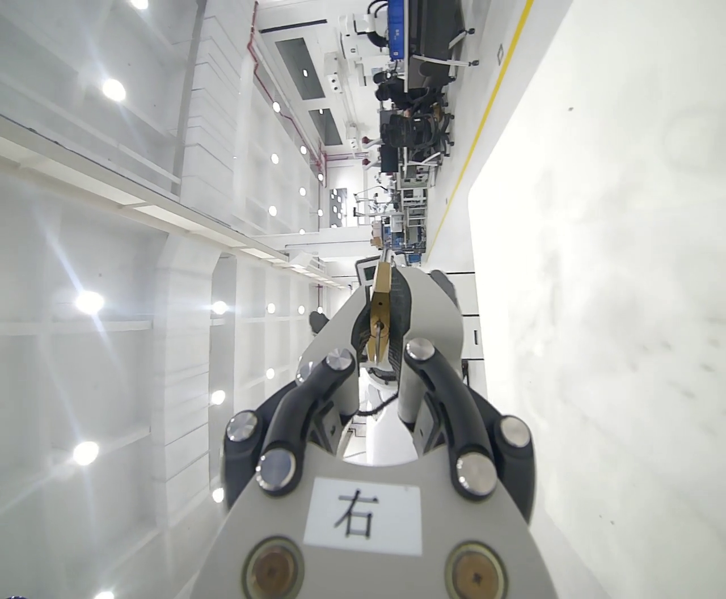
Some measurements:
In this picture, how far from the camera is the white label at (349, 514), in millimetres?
Around 60 mm.

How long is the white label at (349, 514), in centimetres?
Around 2.6 cm long.

